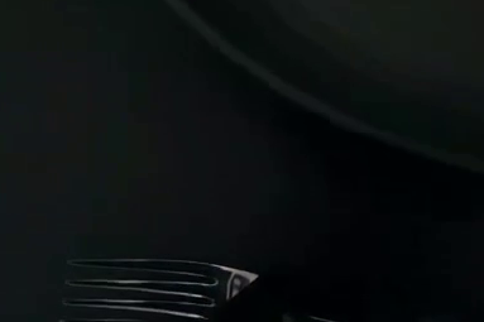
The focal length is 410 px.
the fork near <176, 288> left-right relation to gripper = left
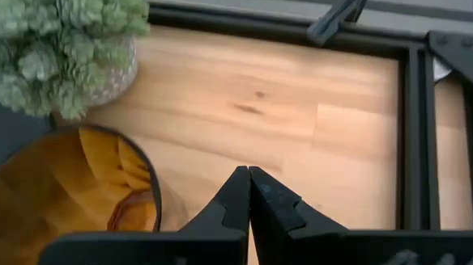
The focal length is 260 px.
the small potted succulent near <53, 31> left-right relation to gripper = left
